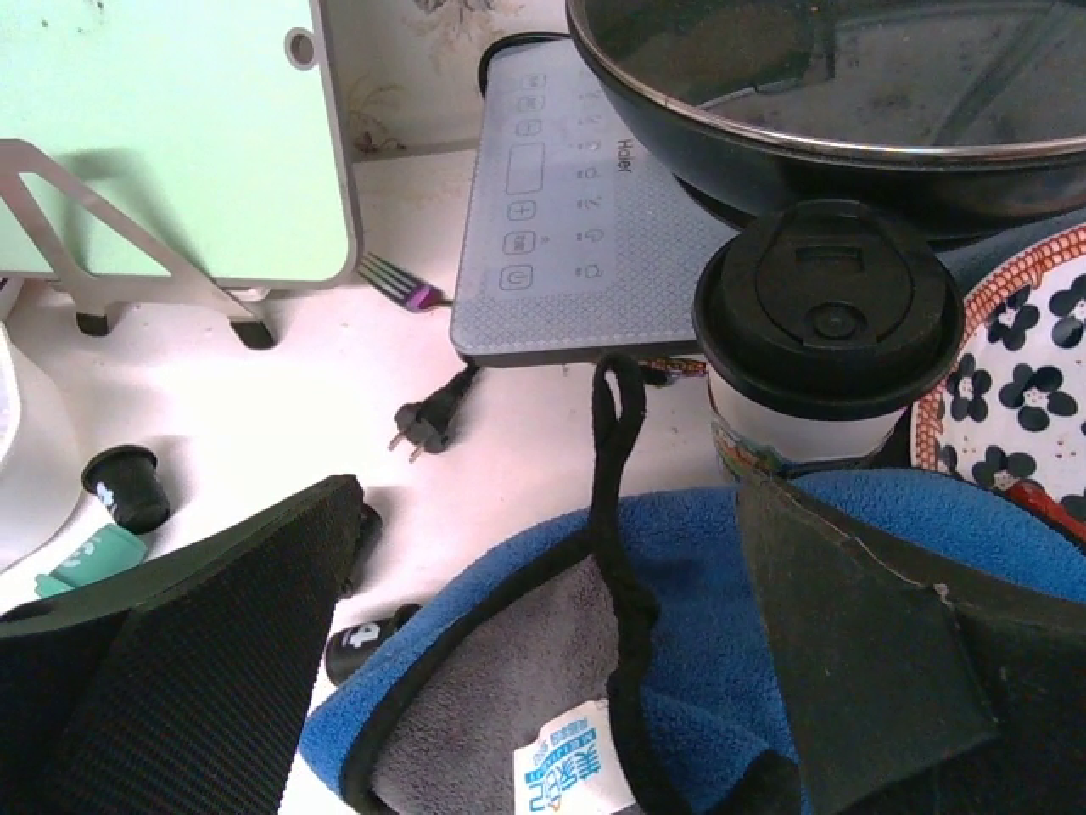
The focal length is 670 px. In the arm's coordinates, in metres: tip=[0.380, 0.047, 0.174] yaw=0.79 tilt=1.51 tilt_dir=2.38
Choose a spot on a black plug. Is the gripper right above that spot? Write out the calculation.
Black plug: pixel (425, 420)
Where the gripper would land: (573, 608)
Offset right in the image ≈ -0.082 m
Offset up in the image ≈ 0.123 m
Image right, in the arm's axes = (cos(yaw), sin(yaw)) = (cos(0.79), sin(0.79)) = (0.704, 0.710)
Image up, in the arm's axes = (-sin(yaw), cos(yaw)) = (-0.710, 0.704)
Move = offset right × image right + offset up × image up = -0.082 × (0.704, 0.710) + 0.123 × (-0.710, 0.704) = (-0.145, 0.028) m
New position = tip + move = (0.380, 0.047) + (-0.145, 0.028) = (0.235, 0.075) m
Length of the move = √((-0.145)² + 0.028²) = 0.148 m
Lined up (within 0.02 m)? 0.148 ≥ 0.02, so no
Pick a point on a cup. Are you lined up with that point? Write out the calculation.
Cup: pixel (832, 314)
Where the gripper would land: (573, 608)
Offset right in the image ≈ 0.091 m
Offset up in the image ≈ 0.077 m
Image right, in the arm's axes = (cos(yaw), sin(yaw)) = (cos(0.79), sin(0.79)) = (0.704, 0.710)
Image up, in the arm's axes = (-sin(yaw), cos(yaw)) = (-0.710, 0.704)
Move = offset right × image right + offset up × image up = 0.091 × (0.704, 0.710) + 0.077 × (-0.710, 0.704) = (0.009, 0.119) m
New position = tip + move = (0.380, 0.047) + (0.009, 0.119) = (0.389, 0.166) m
Length of the move = √(0.009² + 0.119²) = 0.119 m
Lined up (within 0.02 m)? 0.119 ≥ 0.02, so no
